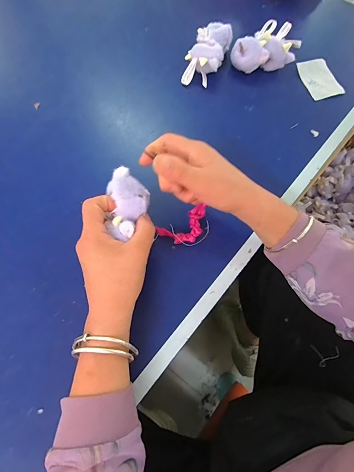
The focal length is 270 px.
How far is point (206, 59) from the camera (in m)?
0.466
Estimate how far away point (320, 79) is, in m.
0.501
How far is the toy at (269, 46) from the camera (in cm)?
49.1
